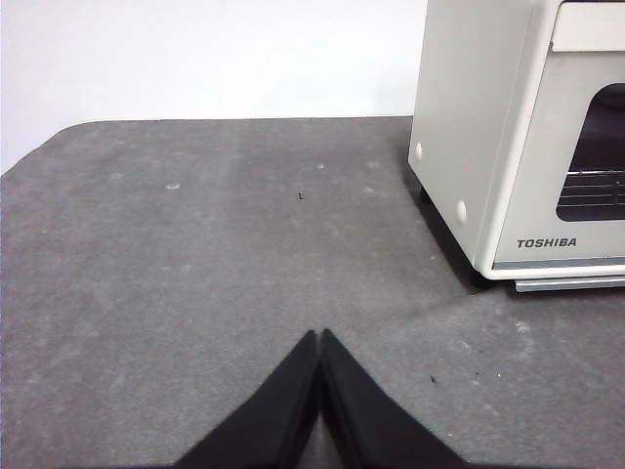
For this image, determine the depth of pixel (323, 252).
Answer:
I'd say 0.387 meters.
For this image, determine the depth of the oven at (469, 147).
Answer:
I'd say 0.321 meters.
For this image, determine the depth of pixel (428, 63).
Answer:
I'd say 0.405 meters.
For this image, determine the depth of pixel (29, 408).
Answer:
I'd say 0.251 meters.
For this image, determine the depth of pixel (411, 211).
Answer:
I'd say 0.451 meters.
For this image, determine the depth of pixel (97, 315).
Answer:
I'd say 0.318 meters.
